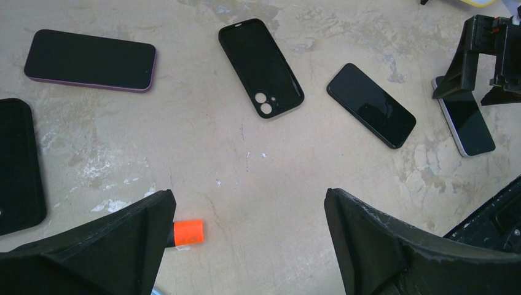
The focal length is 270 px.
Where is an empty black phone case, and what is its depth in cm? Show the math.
Location: (260, 66)
Endpoints: (237, 23), (285, 111)
Apparent size = √((285 − 237)² + (111 − 23)²) = 100 px
Real size ≈ 15.3 cm
Depth = focal length × real size / apparent size = 270 × 15.3 / 100 = 41.3 cm
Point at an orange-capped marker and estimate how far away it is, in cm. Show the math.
Location: (188, 232)
Endpoints: (184, 220), (185, 245)
Apparent size = √((185 − 184)² + (245 − 220)²) = 25 px
Real size ≈ 2.7 cm
Depth = focal length × real size / apparent size = 270 × 2.7 / 25 = 29.2 cm
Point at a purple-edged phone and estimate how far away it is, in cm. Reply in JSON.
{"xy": [90, 61], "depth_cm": 33.5}
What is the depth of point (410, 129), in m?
0.412
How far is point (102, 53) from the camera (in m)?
0.340
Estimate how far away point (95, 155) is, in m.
0.316
